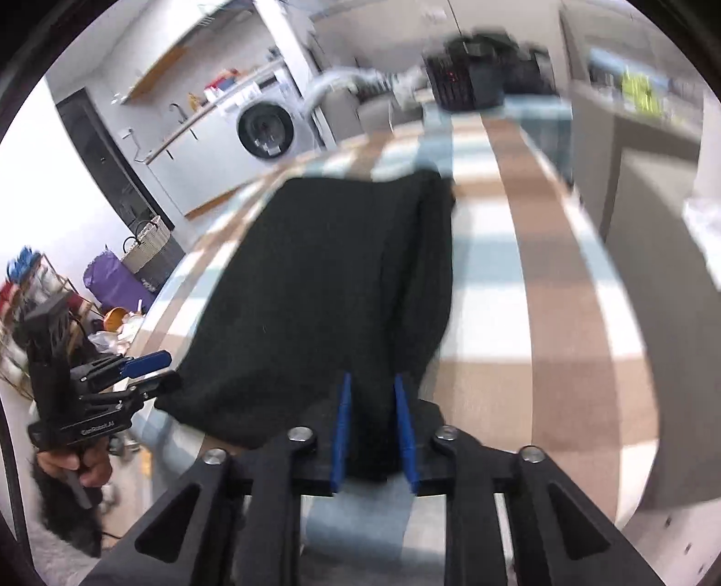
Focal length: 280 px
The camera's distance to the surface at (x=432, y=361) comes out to 17.4 centimetres.
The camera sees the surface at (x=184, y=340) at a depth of 28.3 centimetres.
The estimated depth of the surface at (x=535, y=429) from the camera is 11.7 centimetres.
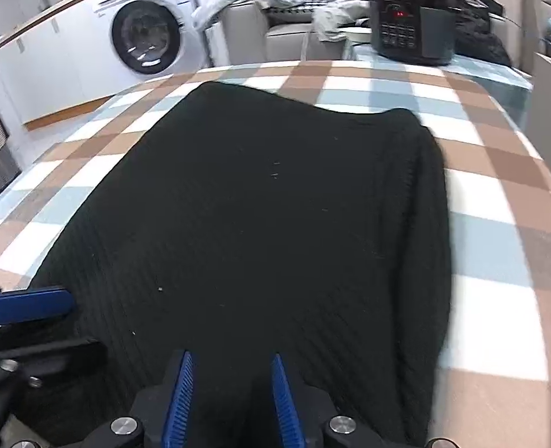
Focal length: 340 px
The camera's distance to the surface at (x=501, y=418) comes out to 11.2 centimetres.
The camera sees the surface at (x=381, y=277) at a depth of 15.2 centimetres.
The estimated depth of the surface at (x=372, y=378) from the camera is 11.5 centimetres.
